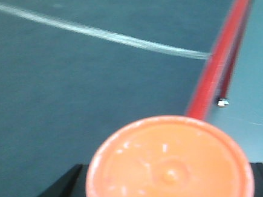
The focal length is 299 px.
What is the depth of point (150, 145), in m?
0.098
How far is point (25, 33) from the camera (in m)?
0.724
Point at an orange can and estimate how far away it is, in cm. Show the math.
Pixel: (170, 184)
Edges: (86, 186), (253, 186)
Apparent size = 253 - 86 = 167 px
Actual size: about 4.9 cm
Depth = focal length * actual size / apparent size = 299 * 4.9 / 167 = 8.8 cm
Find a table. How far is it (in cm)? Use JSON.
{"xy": [69, 87], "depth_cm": 60.2}
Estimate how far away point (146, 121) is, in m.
0.105
